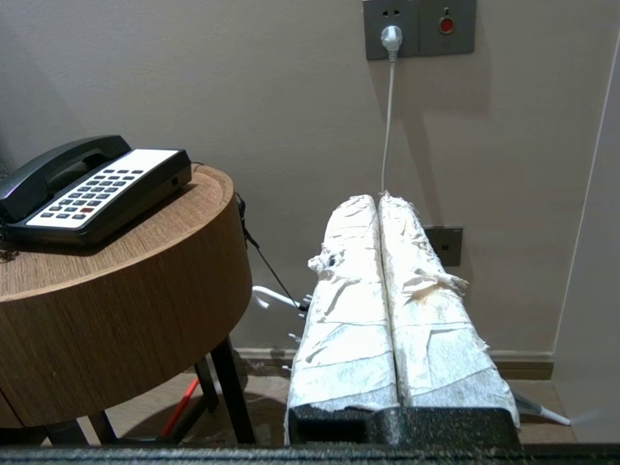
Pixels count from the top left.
I need to know which of the point at (128, 330) and the point at (596, 424) is farther from the camera. Answer in JSON.
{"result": "point at (596, 424)"}

I need to know which of the point at (556, 225) and the point at (518, 73) is farther from the camera. Answer in JSON.
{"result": "point at (556, 225)"}

I need to know which of the point at (46, 214) and the point at (595, 39) is farther from the camera. Answer in JSON.
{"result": "point at (595, 39)"}

The point at (225, 197) is how far from the camera (centimeters)? Answer in JSON.
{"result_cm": 56.1}

